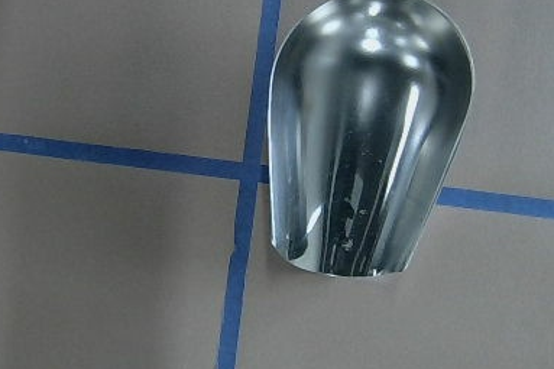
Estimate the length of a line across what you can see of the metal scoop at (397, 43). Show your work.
Real span: about 8.6 cm
Endpoints: (288, 35), (469, 49)
Span in pixels = sqrt((469 - 288)^2 + (49 - 35)^2) = 182 px
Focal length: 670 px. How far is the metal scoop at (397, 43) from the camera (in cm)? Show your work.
Depth = focal length * real span / span in pixels = 670 * 8.6 / 182 = 31.7 cm
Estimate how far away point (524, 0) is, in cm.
36.1
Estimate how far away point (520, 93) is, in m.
0.359
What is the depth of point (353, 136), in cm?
33.4
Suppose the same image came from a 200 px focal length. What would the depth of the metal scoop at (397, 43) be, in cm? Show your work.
Depth = focal length * real span / span in pixels = 200 * 8.6 / 182 = 9.5 cm
